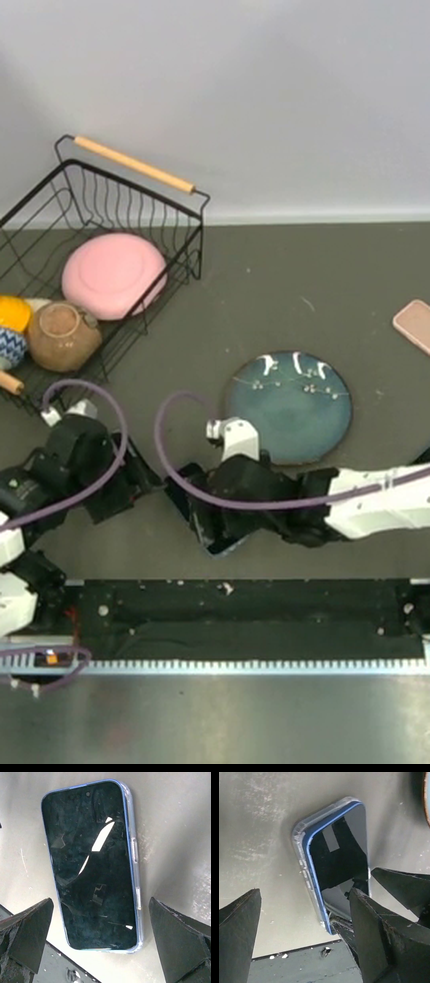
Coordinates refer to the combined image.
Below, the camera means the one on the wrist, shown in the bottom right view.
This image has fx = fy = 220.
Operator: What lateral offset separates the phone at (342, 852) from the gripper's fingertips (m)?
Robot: 0.036 meters right
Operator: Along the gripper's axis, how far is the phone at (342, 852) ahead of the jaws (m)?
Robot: 0.062 meters
